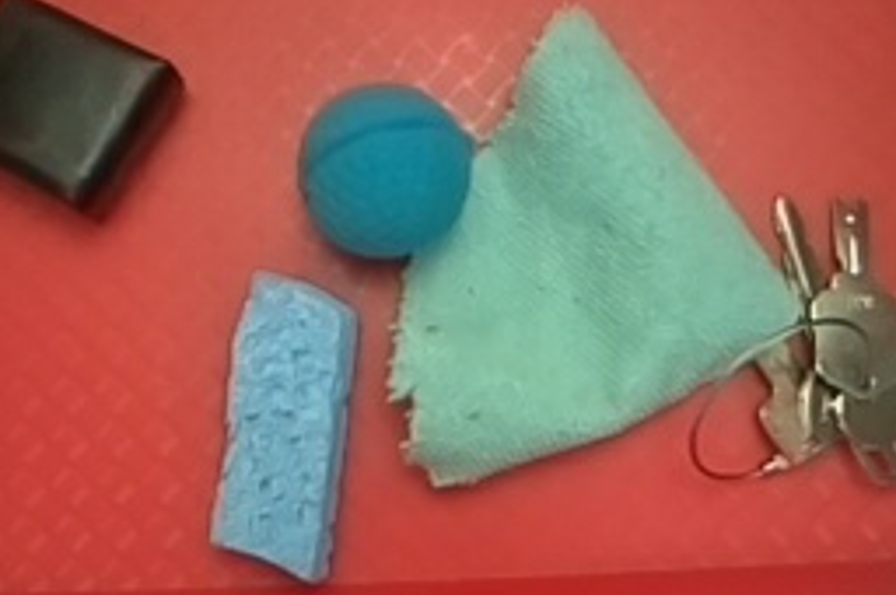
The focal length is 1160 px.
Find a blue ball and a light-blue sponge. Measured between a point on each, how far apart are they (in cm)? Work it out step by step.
Blue ball: at (383, 166), depth ≈ 25.3 cm
Light-blue sponge: at (281, 421), depth ≈ 26.9 cm
Offset across the image ≈ 6.2 cm
Depth offset = 26.9 - 25.3 = 1.6 cm
Total distance = √(offset across the image² + depth offset²) = √(6.2² + 1.6²) = 6.4 cm
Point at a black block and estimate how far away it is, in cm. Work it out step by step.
Position in the image: (47, 92)
Edges: (11, 169), (86, 23)
Span in the image = √((86 - 11)² + (169 - 23)²) = 164 px
True span ≈ 3.9 cm
Distance = focal length × true span / span in the image = 1160 × 3.9 / 164 = 27.6 cm
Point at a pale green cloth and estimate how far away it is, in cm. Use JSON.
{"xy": [589, 257], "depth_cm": 27.5}
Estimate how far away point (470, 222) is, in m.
0.277
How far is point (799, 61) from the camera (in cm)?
29.7
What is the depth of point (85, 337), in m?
0.287
